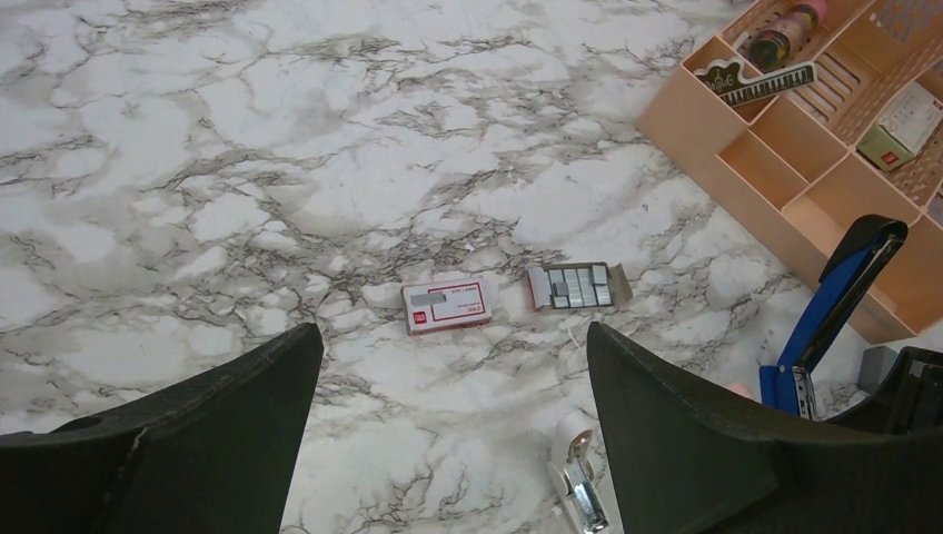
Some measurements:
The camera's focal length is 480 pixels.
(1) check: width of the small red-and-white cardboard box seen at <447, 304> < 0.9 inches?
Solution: Nope.
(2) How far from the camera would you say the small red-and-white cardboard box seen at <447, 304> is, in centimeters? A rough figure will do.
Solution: It's about 39 centimeters away.
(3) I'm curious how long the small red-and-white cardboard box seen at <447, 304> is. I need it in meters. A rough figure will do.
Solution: It's about 0.07 meters long.
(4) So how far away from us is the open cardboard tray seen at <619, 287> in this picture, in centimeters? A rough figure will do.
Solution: It's 43 centimeters away.
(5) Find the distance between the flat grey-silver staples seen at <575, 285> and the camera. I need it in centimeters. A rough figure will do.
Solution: Somewhere near 43 centimeters.
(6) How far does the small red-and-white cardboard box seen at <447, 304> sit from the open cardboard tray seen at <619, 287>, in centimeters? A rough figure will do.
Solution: approx 16 centimeters
